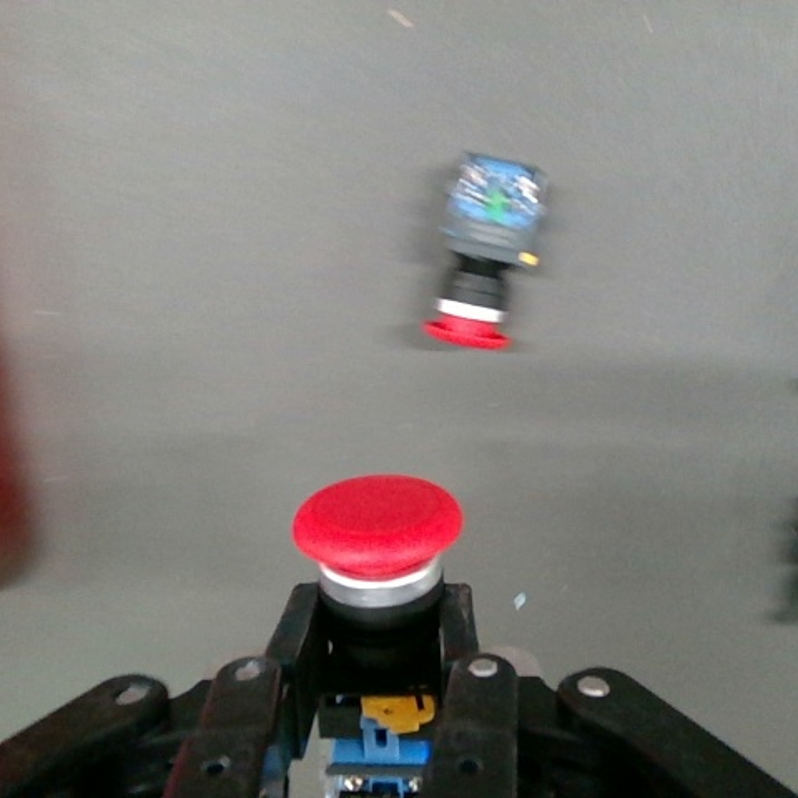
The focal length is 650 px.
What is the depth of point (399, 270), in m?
0.294
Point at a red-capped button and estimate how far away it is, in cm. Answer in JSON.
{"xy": [373, 527], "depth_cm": 13.6}
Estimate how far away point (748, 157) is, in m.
0.279
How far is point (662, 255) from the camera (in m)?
0.292
